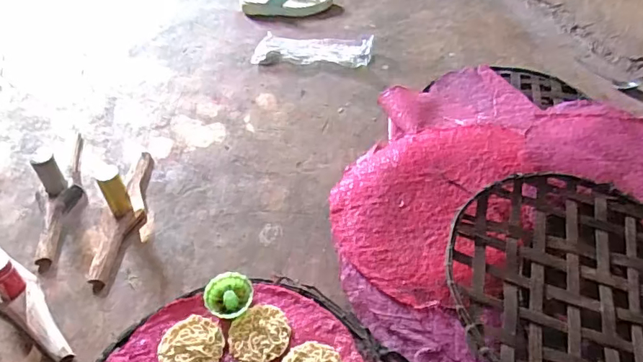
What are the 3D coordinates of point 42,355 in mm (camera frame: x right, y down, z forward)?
(-367, 229, 647)

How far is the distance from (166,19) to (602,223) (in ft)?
3.668

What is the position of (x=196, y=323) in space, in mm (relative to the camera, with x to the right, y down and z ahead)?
(-159, 181, 625)

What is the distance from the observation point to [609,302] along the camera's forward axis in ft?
2.069

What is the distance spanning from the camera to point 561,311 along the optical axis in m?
0.626

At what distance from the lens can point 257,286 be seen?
0.662 m

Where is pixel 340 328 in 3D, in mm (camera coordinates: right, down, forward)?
(24, 185, 614)

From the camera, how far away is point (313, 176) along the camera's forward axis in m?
0.862

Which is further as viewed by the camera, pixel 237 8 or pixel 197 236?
pixel 237 8

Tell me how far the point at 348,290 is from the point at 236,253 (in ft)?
0.618

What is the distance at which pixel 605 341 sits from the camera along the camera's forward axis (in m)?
0.603

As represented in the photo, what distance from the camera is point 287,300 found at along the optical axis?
0.652 metres

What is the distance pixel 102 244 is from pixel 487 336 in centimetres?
57.2

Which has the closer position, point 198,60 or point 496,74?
point 496,74

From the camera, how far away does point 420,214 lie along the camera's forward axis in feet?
2.417

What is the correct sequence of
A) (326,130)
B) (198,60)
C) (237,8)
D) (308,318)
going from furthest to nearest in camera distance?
(237,8)
(198,60)
(326,130)
(308,318)

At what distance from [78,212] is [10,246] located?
0.352 feet

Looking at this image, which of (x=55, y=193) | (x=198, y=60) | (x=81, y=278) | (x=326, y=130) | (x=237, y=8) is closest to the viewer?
(x=81, y=278)

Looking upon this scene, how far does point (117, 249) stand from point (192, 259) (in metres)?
0.119

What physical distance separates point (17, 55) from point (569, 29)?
131.3cm

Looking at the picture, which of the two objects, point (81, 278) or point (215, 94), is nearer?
point (81, 278)

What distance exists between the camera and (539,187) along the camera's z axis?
28.50 inches

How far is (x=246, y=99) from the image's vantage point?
1.022 m
